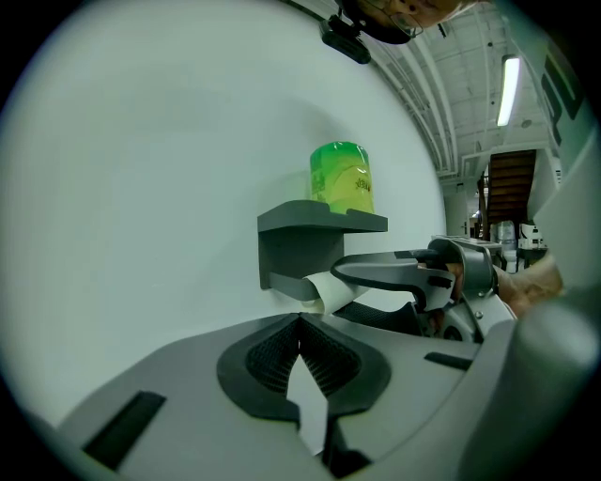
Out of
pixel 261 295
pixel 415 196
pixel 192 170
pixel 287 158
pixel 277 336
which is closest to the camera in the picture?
pixel 277 336

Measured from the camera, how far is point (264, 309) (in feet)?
0.576

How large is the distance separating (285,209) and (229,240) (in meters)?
0.085

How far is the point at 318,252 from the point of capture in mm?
227

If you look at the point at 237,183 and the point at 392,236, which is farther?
the point at 392,236

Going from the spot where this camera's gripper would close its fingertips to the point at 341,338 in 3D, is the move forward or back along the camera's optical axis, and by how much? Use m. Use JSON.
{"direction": "back", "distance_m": 0.042}

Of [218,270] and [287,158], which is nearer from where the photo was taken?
[218,270]

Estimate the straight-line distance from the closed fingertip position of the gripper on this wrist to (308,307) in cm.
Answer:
1.6

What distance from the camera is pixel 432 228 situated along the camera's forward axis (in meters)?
0.883

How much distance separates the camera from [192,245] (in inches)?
5.15

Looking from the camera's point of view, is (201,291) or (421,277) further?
(201,291)

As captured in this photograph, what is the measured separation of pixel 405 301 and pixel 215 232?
0.663m

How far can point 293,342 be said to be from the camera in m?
0.094

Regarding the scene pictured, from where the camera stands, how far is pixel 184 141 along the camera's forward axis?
0.117 metres

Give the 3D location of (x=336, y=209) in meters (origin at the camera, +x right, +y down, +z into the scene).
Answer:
(0.042, -0.037, 0.158)

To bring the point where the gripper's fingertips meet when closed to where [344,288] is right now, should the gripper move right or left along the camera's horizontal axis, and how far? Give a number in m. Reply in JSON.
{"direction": "right", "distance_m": 0.033}

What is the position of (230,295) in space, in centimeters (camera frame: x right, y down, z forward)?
(-8.2, 6.4, 15.3)

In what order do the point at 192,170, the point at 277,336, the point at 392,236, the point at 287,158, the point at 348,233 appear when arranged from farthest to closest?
the point at 392,236, the point at 348,233, the point at 287,158, the point at 192,170, the point at 277,336

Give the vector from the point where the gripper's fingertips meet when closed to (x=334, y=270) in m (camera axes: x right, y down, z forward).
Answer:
(0.024, -0.027, 0.015)

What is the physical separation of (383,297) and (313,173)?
15.04 inches

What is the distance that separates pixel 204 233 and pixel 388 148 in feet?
2.006

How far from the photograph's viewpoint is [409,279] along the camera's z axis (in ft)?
0.307

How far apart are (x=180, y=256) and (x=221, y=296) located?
6.3 cm

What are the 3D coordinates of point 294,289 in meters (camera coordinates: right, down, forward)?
(-0.005, 0.046, 0.129)

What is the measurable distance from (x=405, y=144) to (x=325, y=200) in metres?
0.833

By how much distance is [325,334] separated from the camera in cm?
7.6

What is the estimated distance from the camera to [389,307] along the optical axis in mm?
384
